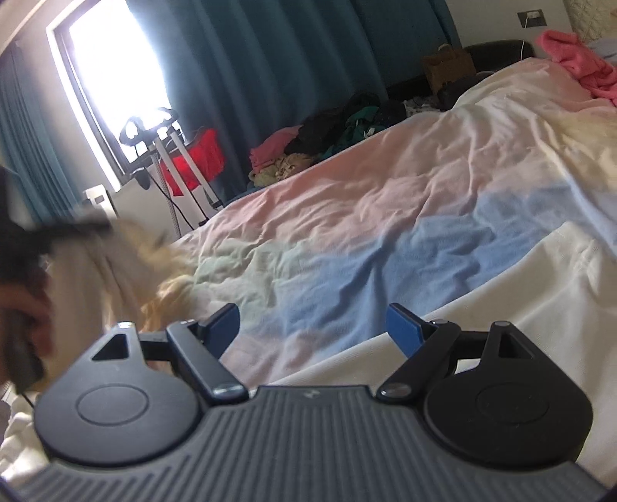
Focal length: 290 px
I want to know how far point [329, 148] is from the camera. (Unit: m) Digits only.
1.174

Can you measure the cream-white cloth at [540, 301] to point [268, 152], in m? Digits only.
1.317

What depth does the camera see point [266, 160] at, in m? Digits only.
1.345

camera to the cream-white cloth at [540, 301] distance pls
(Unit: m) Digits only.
0.175

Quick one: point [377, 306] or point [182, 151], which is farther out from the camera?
point [182, 151]

